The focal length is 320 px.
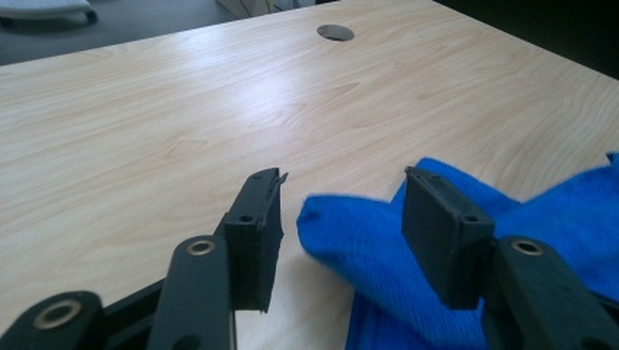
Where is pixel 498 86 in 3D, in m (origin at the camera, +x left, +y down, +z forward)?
(-0.217, -0.102, 0.362)

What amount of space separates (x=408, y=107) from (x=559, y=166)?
0.465ft

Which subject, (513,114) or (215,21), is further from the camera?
(215,21)

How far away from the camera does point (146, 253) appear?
0.598ft

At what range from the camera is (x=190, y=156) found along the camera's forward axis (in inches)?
9.31

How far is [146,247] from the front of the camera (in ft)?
0.606

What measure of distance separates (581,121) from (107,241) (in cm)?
44.1

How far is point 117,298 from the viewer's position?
0.538 ft

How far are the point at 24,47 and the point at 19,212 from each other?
162.1 cm

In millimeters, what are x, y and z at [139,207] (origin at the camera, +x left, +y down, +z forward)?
(109, 21, 202)

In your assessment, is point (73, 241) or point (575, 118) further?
point (575, 118)

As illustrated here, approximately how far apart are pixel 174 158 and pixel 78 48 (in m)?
1.537

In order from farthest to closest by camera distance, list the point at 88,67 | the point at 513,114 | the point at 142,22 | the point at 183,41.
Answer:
the point at 142,22
the point at 183,41
the point at 513,114
the point at 88,67

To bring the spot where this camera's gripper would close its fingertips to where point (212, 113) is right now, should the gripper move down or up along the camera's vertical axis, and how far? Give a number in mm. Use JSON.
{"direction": "up", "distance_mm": 61}

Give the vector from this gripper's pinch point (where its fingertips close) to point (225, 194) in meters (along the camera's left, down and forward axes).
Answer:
(0.067, 0.006, 0.103)

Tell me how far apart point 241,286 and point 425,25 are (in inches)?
19.49

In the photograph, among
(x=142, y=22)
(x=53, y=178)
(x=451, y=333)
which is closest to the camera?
(x=451, y=333)

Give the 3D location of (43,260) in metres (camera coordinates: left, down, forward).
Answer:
(0.147, 0.047, 0.173)

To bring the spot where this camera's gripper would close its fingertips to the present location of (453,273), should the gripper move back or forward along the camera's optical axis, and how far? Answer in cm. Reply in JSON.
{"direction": "back", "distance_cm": 4.1}

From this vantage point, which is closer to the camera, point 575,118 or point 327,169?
point 327,169

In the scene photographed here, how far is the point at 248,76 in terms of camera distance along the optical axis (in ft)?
1.042

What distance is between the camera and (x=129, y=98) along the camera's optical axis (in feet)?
0.901

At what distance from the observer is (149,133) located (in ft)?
0.814

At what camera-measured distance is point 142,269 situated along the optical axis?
0.576 ft

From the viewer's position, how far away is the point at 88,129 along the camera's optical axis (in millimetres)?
244

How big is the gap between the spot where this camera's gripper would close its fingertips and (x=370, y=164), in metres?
0.144

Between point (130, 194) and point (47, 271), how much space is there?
6.0cm
